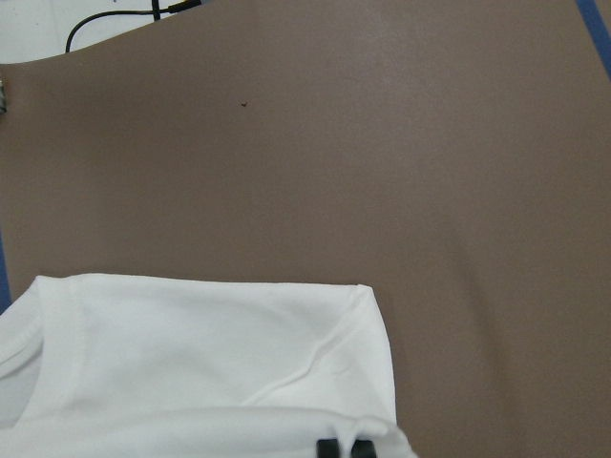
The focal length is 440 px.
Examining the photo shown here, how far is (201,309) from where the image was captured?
0.267m

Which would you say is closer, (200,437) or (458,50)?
(200,437)

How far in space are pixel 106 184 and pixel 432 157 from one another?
0.689 feet

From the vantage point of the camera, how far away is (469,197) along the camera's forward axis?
258 mm

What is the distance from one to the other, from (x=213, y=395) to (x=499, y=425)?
0.524 feet

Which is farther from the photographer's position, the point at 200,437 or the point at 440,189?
the point at 440,189

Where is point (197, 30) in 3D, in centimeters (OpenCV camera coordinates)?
(-7.5, -13.5, 30.1)

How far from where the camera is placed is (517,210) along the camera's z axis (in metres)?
0.253

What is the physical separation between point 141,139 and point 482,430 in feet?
0.887

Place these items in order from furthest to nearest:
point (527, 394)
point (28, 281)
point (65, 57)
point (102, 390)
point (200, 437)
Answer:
point (65, 57) > point (28, 281) > point (102, 390) > point (527, 394) > point (200, 437)

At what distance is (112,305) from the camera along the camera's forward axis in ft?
0.896

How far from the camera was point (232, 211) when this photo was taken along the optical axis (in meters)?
0.276

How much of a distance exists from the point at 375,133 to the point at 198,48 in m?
0.135

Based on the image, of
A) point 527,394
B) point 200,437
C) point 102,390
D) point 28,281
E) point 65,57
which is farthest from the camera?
point 65,57

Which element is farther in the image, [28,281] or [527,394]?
[28,281]

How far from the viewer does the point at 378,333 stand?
0.250m

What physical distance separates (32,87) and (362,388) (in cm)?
30.0

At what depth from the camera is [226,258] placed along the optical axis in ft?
0.893

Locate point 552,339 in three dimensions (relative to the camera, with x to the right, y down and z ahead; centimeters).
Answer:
(13.4, 6.1, 24.0)

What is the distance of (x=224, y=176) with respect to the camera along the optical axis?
0.281 meters

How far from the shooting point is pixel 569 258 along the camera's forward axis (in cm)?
24.5

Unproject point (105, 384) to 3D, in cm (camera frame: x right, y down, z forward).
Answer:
(-12.2, 9.5, 26.6)

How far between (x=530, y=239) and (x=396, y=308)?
0.085m
